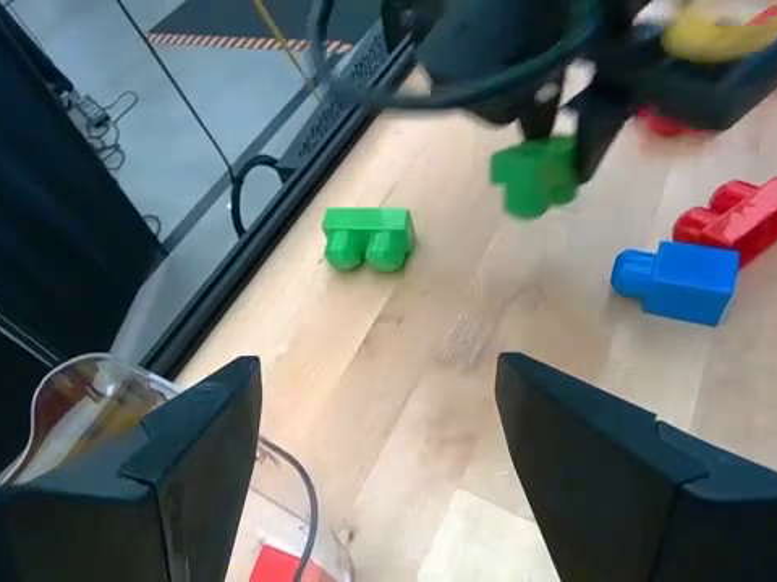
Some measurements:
Suppose the green block located at (368, 233) is centered in the frame; which way should the camera turn to center the long red block located at (750, 217) instead, left or right? -> right
If the long red block located at (750, 217) were slid left in the camera's view with the gripper held still, would the two get closer? -> yes
Tracing a straight line with your finger from the blue block located at (680, 277) toward the green block located at (368, 233), do you move left or right? -> left
If the image were rotated by two quarter turns, would the blue block located at (680, 277) sit on the left or right? -> left
